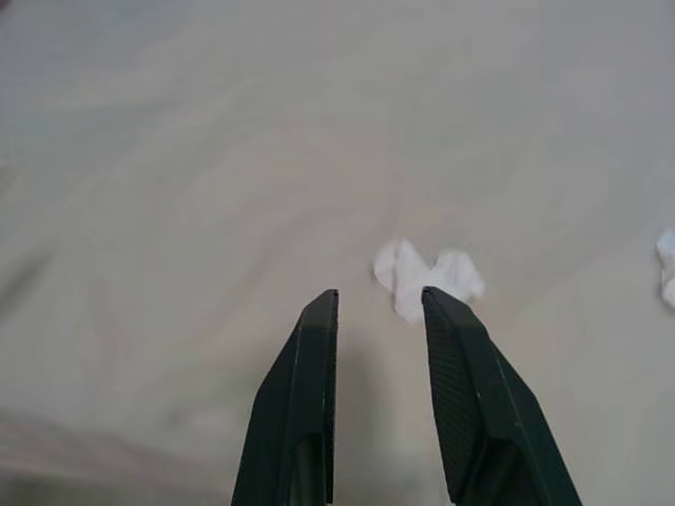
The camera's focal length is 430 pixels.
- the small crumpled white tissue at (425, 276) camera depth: 294 millimeters.
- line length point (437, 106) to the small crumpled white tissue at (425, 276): 198 millimeters.
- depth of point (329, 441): 70 millimeters.
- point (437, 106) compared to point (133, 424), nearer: Point (133, 424).
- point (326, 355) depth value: 78 millimeters.
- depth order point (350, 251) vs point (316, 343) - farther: Point (350, 251).
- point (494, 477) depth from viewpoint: 68 millimeters.
